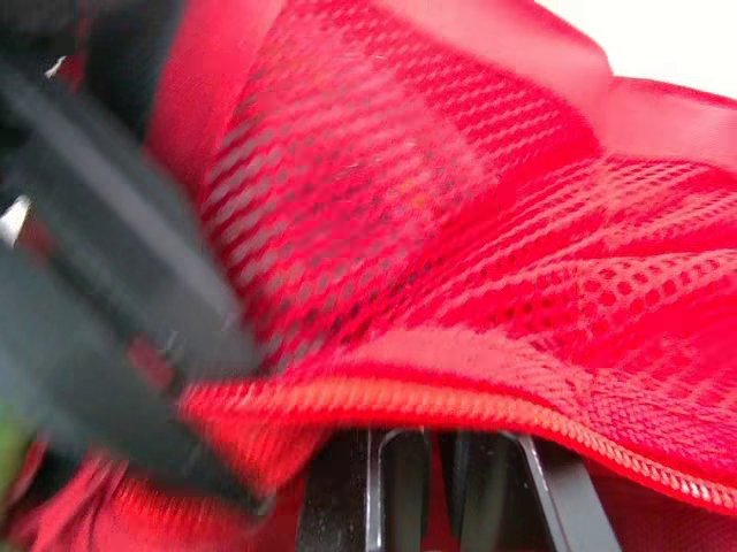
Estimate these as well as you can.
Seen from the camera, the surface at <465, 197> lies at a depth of 8.3 cm.
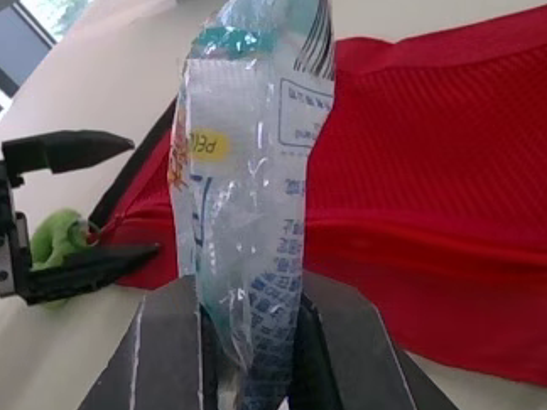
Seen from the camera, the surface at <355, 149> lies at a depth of 31.3 cm.
